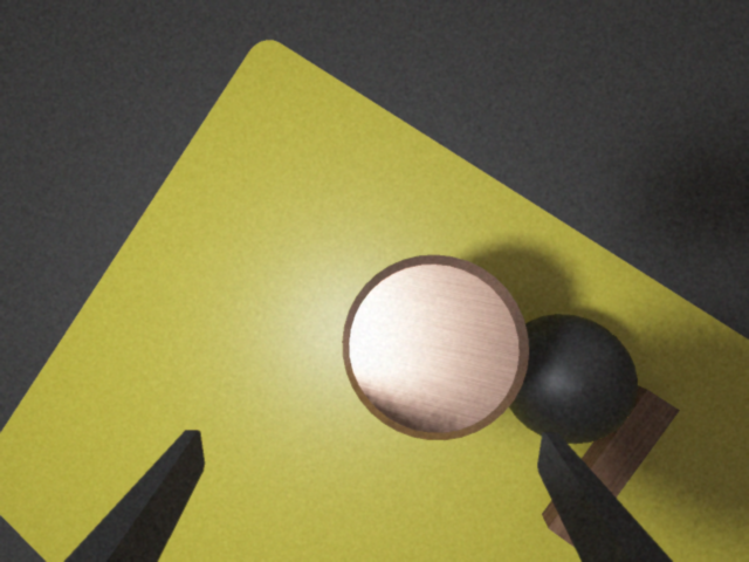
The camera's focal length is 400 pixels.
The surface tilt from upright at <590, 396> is 82 deg.
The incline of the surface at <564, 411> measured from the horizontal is 24 deg.
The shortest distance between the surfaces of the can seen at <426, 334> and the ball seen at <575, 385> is 0.6 cm.
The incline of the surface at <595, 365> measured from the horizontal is 22 deg.
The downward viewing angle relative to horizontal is 80 deg.
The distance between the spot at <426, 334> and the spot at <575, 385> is 9.0 cm.
